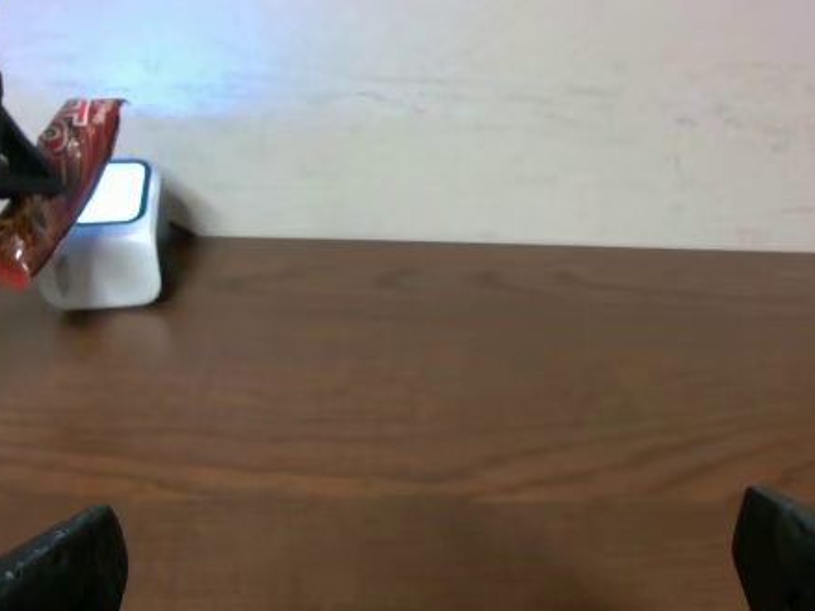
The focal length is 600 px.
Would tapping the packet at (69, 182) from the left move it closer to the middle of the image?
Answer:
yes
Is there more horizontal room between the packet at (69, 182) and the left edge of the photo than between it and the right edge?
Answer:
no
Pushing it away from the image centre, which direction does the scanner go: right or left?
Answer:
left
